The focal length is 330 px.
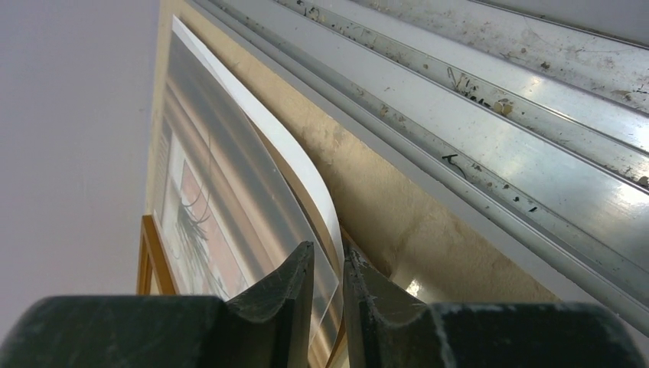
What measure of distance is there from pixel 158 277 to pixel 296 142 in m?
0.374

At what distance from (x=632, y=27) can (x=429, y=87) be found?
74 millimetres

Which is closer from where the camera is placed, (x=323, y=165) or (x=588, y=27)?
(x=588, y=27)

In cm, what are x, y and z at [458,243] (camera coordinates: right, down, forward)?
(4.8, 2.0, 12.4)

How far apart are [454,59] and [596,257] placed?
97 millimetres

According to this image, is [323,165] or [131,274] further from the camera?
[131,274]

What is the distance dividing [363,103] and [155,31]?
0.438 m

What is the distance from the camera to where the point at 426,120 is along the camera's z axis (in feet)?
0.523

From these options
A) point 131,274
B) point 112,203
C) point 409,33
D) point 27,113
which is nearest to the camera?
point 409,33

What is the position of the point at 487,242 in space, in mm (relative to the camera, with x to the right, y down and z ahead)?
(55, 19, 115)

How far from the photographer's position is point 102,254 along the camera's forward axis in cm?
64.8

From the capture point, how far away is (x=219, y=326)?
0.036m

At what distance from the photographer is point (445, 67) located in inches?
6.09

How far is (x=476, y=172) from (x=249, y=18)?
24.3cm

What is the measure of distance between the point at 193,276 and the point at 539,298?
359 mm

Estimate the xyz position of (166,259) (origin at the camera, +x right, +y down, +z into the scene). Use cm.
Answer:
(-23.6, 10.2, 47.5)

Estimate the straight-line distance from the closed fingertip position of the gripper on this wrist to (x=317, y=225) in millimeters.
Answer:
33

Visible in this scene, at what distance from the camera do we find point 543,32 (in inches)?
5.58

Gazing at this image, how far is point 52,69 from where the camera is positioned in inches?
17.51

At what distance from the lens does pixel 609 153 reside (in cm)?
10.9

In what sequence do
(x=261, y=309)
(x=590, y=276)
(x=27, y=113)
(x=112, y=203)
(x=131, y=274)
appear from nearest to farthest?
1. (x=261, y=309)
2. (x=590, y=276)
3. (x=27, y=113)
4. (x=112, y=203)
5. (x=131, y=274)

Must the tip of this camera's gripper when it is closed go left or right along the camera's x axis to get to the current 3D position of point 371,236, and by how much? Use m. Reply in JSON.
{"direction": "right", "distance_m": 0.021}

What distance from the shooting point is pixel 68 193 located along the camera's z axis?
1.799 feet

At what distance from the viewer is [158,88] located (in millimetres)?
482

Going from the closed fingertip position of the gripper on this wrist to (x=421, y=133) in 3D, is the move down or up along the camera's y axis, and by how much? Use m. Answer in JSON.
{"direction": "up", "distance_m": 0.053}

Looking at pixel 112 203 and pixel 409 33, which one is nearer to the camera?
pixel 409 33

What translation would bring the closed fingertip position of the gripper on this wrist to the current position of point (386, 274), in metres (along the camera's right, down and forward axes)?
(0.027, 0.013, 0.003)
